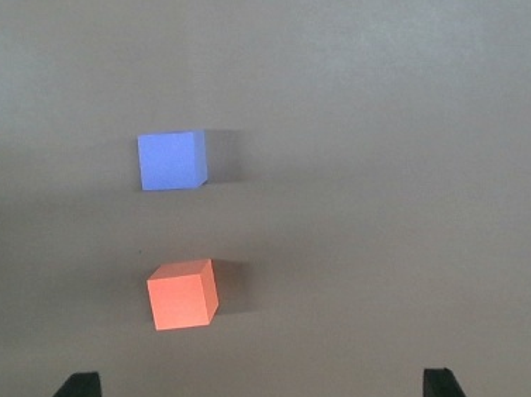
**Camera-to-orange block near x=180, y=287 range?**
Looks like 0.611 m.

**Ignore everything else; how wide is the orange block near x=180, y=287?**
Looks like 0.075 m.

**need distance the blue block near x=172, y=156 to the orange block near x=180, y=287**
Roughly 0.148 m in a straight line.

